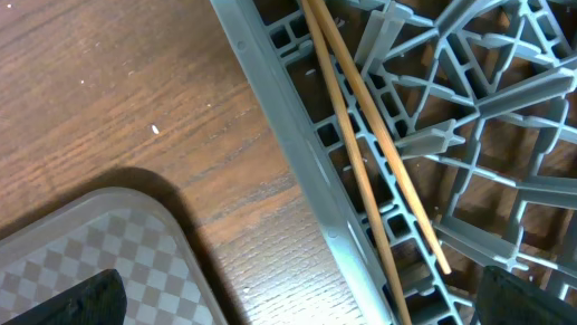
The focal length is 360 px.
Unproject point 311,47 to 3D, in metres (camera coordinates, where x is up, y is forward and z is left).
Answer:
(0.068, 0.214, -0.014)

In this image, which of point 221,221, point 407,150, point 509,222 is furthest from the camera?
point 221,221

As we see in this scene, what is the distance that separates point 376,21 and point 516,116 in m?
0.12

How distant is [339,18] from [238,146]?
0.350 feet

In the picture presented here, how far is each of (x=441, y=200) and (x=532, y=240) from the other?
0.06m

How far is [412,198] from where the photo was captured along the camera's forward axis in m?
0.20

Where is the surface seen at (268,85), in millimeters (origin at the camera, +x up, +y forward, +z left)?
(30, 140, 8)

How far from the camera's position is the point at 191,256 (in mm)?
240

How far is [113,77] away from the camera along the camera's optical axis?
9.94 inches

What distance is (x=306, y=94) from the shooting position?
0.24m

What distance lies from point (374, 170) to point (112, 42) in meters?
0.20

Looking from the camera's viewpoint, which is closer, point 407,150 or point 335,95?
point 407,150

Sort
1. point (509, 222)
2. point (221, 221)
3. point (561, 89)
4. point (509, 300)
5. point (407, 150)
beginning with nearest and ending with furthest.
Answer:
point (509, 300) < point (561, 89) < point (407, 150) < point (509, 222) < point (221, 221)

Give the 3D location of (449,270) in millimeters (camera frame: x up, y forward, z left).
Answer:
(-63, 206, -93)

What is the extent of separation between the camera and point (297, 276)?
23.8 centimetres

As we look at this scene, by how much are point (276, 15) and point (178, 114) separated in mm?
93

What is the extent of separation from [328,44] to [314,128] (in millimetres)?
51

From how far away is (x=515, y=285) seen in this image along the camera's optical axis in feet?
0.26

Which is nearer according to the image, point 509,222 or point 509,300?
point 509,300

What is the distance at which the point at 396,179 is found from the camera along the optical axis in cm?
20.3

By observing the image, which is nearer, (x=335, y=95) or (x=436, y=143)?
(x=436, y=143)

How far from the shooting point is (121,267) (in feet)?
0.81

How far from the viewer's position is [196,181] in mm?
245
